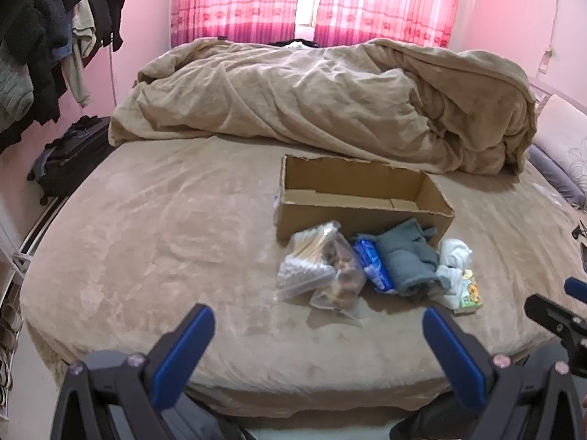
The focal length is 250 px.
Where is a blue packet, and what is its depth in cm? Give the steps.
Position in the image: (365, 249)
Endpoints: (360, 238), (385, 293)
Size in pixels = √((385 − 360)² + (293 − 238)²) = 60 px
True size ≈ 7.2 cm
Depth = focal length × true size ÷ size in pixels = 250 × 7.2 ÷ 60 = 30.0 cm
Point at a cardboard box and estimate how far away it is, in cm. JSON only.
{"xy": [369, 197], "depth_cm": 43.6}
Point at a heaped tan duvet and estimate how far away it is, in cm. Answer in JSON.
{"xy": [437, 109], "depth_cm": 51.7}
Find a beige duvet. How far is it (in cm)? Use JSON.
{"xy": [170, 225], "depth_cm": 33.4}
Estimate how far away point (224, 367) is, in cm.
23.4
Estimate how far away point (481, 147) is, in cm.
53.4
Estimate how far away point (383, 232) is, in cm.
33.8
